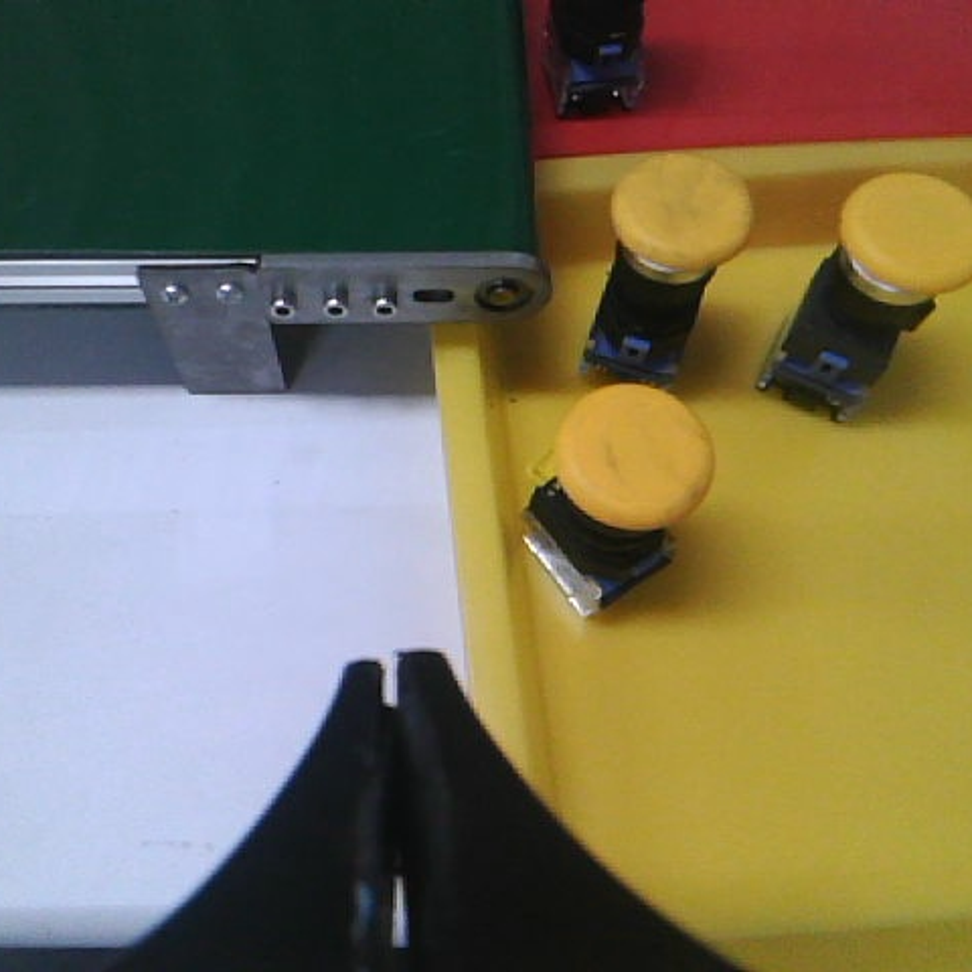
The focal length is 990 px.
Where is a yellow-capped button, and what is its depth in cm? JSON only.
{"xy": [632, 450], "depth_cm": 23.9}
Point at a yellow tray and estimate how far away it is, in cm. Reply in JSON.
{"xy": [790, 738], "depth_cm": 28.2}
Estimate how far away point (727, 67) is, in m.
0.391
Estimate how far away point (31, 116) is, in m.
0.295
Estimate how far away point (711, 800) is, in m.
0.275
